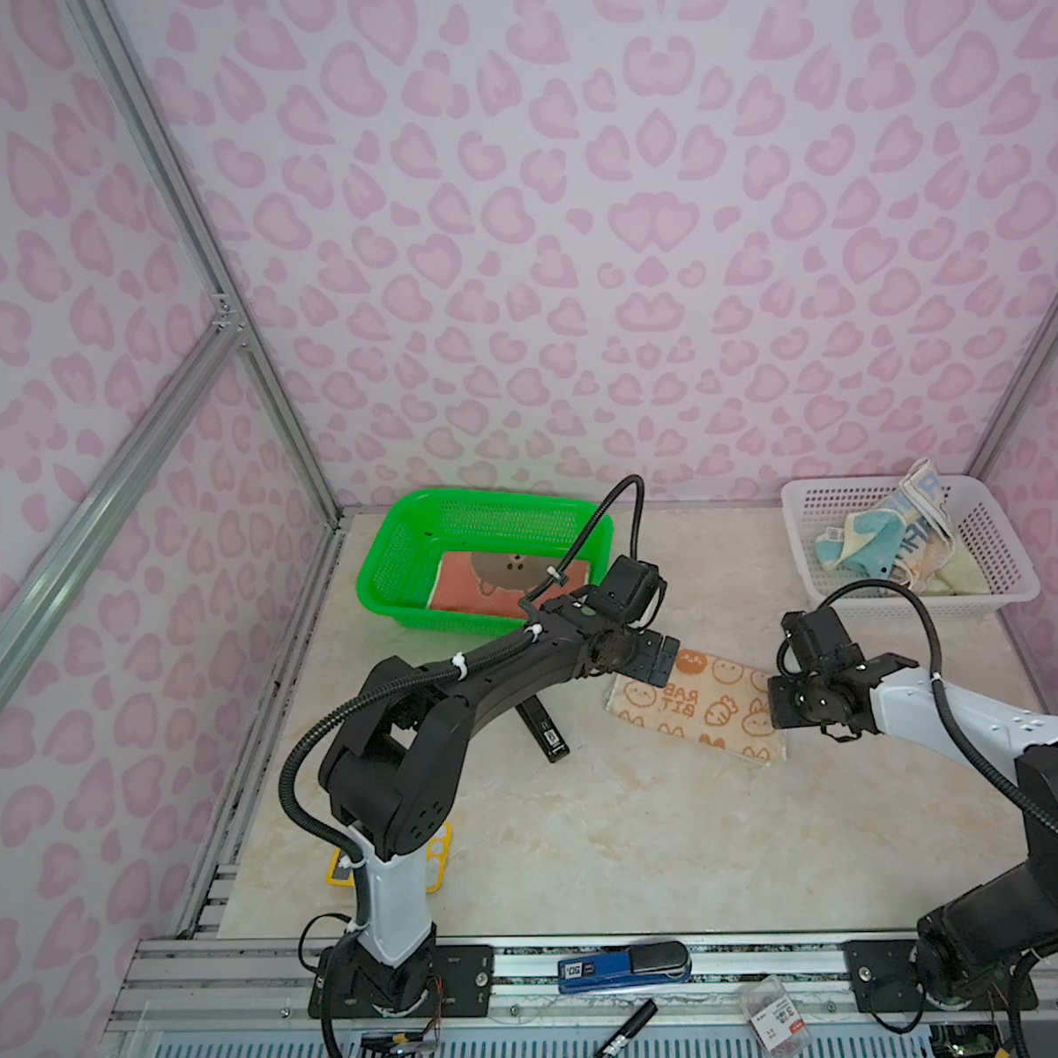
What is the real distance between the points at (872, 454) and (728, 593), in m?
0.376
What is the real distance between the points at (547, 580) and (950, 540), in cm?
71.4
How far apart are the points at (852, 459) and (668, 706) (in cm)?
58.1
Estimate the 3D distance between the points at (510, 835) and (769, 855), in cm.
33.4
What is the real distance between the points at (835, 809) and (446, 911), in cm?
51.3
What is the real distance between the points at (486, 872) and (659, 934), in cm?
22.7
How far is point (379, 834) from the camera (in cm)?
49.2
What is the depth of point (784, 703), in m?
0.841
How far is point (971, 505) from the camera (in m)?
1.114
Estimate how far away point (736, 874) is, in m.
0.825
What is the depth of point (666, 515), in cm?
123.0
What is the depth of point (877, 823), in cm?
86.8
